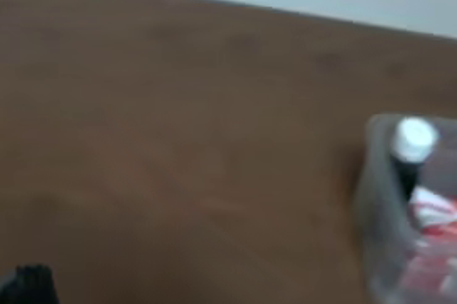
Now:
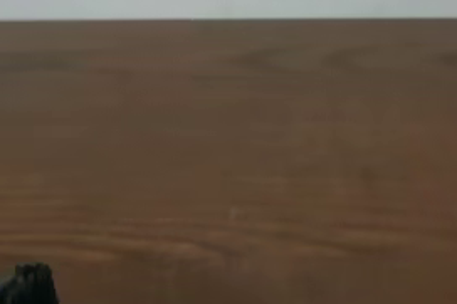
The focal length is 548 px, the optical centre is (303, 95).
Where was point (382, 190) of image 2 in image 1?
[241, 169]
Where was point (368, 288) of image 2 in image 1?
[216, 242]
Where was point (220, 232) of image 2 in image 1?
[114, 190]
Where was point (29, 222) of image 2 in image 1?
out of view
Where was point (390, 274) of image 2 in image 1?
[233, 234]
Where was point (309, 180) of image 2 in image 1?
[188, 155]
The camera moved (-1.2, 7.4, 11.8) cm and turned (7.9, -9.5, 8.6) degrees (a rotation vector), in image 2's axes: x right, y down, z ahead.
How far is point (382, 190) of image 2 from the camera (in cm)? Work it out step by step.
Match in image 1: (241, 169)
Lens distortion: small
With the camera's turn undone = (241, 169) rotated by (-7.9, 9.5, -8.6) degrees = (349, 249)
Parallax in y = 249 - 190 = 59 px
Pixels from centre = 249 - 95 = 154 px
Depth = (focal length * move down - pixels from centre * move ahead) / parallax = (548 * 7.4 - 154 * 11.8) / 59 = (4055.2 - 1817.2) / 59 = 2238 / 59 = 37.9 cm
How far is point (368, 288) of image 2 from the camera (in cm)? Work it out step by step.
Match in image 1: (216, 242)
Lens distortion: small
With the camera's turn undone = (216, 242) rotated by (-7.9, 9.5, -8.6) degrees = (335, 330)
Parallax in y = 330 - 288 = 42 px
Pixels from centre = 330 - 95 = 235 px
Depth = (focal length * move down - pixels from centre * move ahead) / parallax = (548 * 7.4 - 235 * 11.8) / 42 = (4055.2 - 2773) / 42 = 1282.2 / 42 = 30.5 cm
